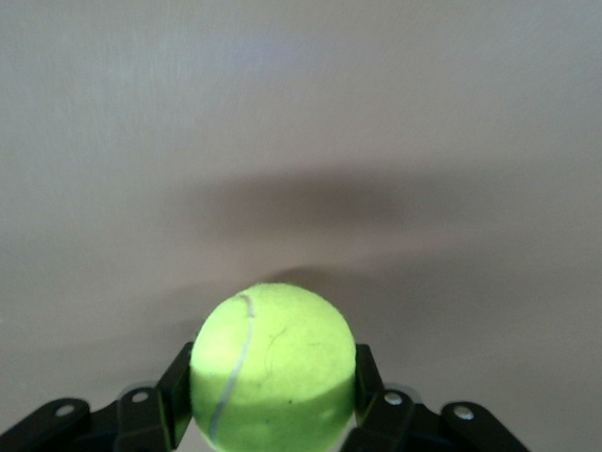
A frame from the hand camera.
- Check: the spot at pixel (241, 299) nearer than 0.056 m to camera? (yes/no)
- no
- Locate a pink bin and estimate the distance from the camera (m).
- There isn't a pink bin in this view.
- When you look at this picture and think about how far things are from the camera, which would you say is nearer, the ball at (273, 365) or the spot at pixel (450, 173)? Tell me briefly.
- Pretty sure it's the ball at (273, 365).
